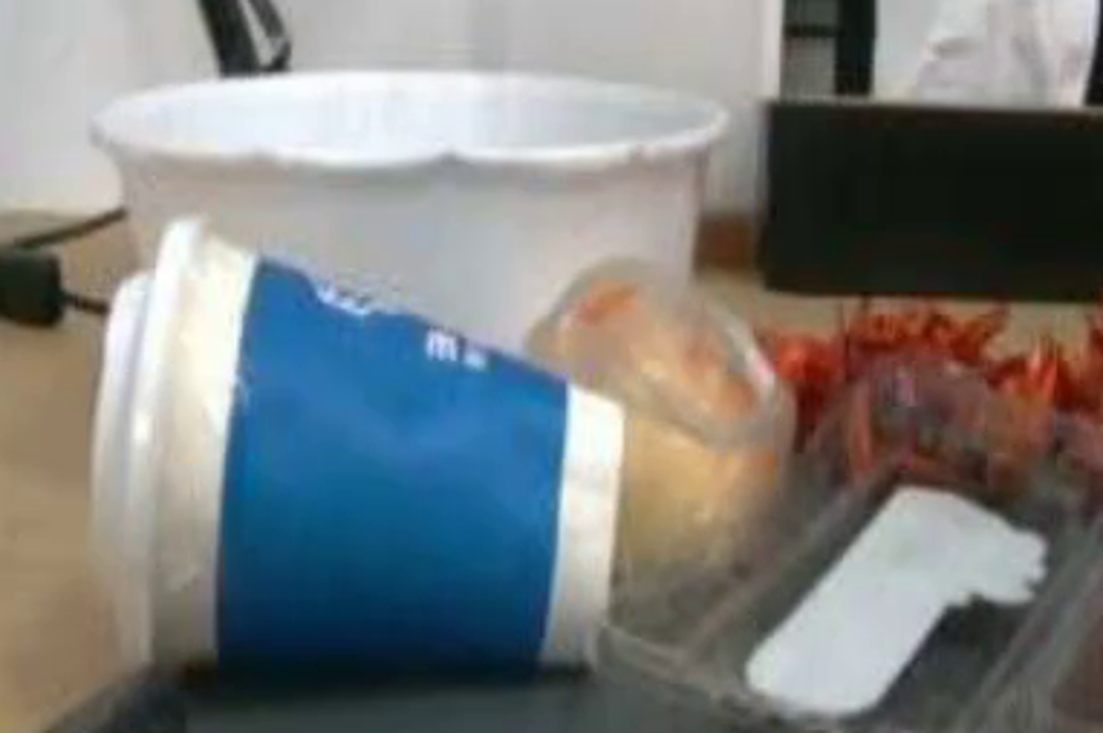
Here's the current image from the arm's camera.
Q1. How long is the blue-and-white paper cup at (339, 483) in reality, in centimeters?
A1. ~11.7 centimeters.

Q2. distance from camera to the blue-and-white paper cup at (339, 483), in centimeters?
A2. ~31.7 centimeters.

